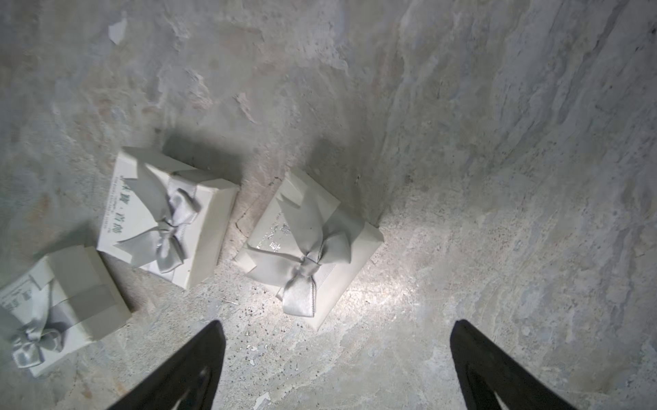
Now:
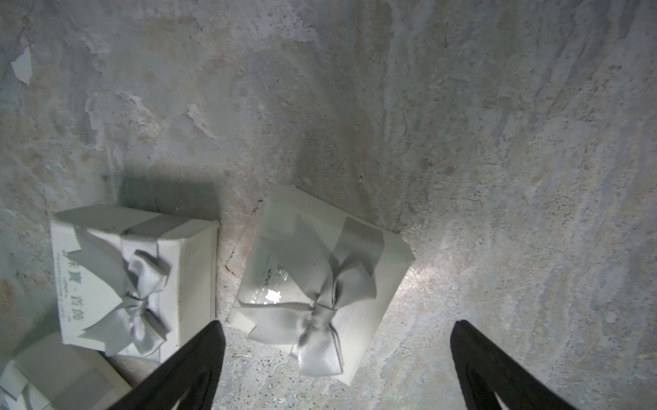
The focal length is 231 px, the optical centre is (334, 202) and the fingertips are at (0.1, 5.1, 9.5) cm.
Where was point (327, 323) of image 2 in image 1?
[310, 274]
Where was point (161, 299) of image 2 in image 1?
[187, 231]
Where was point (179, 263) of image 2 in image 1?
[208, 206]
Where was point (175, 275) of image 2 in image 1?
[203, 215]
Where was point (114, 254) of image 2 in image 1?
[161, 188]
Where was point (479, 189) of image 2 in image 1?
[443, 208]
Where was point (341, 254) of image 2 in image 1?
[332, 225]
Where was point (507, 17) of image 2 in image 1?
[484, 89]
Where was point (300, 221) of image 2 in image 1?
[308, 195]
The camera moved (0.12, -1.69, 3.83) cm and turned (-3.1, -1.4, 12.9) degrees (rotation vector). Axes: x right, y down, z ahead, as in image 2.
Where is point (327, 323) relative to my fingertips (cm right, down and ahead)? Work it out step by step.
Match in image 1: (310, 274)
Lens distortion: small
Corrected for the turn = (310, 274) rotated by (3.1, 1.4, -12.9) degrees = (331, 263)
Parallax in y = 263 - 323 = -60 px
Pixels from centre = 263 - 202 = 61 px
Depth = (focal length * move down - pixels from centre * move ahead) / parallax = (231 * (-1.69) - 61 * 3.83) / (-60) = (-390.39 - 233.63) / (-60) = -624.02 / (-60) = 10.4 cm
Right of the camera ~ -0.3 cm
Down from the camera ~ 5.1 cm
Offset = (right, down, depth) - fingertips = (-0.3, 5.1, 10.4) - (0.1, 5.1, 9.5) = (-0.4, 0.0, 0.9) cm
Between the fingers? maybe
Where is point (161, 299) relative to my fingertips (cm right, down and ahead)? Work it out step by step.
Match in image 1: (187, 231)
Lens distortion: small
Corrected for the turn = (187, 231) rotated by (3.1, 1.4, -12.9) degrees = (205, 249)
Parallax in y = 249 - 299 = -50 px
Pixels from centre = 249 - 202 = 47 px
Depth = (focal length * move down - pixels from centre * move ahead) / parallax = (231 * (-1.69) - 47 * 3.83) / (-50) = (-390.39 - 180.01) / (-50) = -570.4 / (-50) = 11.4 cm
Right of the camera ~ -8.6 cm
Down from the camera ~ 4.5 cm
Offset = (right, down, depth) - fingertips = (-8.6, 4.5, 11.4) - (0.1, 5.1, 9.5) = (-8.7, -0.6, 1.9) cm
Between the fingers? no
